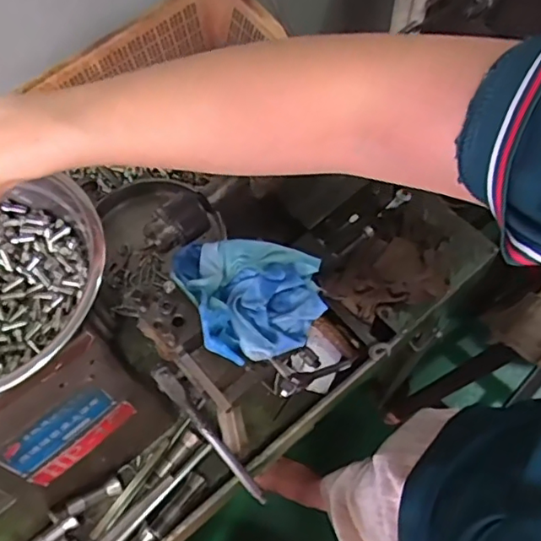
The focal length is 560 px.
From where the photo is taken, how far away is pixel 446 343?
54.02 inches

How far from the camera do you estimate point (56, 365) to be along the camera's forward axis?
39.3cm

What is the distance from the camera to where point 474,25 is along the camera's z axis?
92.4 cm

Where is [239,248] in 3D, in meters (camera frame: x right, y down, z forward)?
(-0.027, -0.019, 0.479)

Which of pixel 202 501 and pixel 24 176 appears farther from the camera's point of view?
pixel 202 501

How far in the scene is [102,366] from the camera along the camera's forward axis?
460 mm

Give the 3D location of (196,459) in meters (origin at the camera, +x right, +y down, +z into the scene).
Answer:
(-0.083, 0.211, 0.608)

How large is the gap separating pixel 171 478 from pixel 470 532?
0.337 m

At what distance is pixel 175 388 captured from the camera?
1.708 feet

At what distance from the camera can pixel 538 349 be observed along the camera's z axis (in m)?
0.676

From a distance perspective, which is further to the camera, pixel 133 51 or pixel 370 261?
pixel 133 51

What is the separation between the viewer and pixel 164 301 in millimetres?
439

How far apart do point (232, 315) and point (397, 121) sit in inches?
9.25

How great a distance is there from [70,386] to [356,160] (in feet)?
0.982

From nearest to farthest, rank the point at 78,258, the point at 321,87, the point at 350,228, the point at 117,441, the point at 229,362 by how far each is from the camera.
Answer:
the point at 321,87
the point at 78,258
the point at 229,362
the point at 350,228
the point at 117,441

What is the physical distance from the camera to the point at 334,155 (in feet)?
0.958

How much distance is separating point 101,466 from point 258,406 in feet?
0.617

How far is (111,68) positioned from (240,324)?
1.520 ft

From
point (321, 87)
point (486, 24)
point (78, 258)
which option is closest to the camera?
point (321, 87)

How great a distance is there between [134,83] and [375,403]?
1.145 meters

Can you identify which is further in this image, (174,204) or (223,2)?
(223,2)

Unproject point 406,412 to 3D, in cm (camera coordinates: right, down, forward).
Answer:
(30.0, 31.4, 122.4)

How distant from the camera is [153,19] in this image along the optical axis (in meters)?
0.732
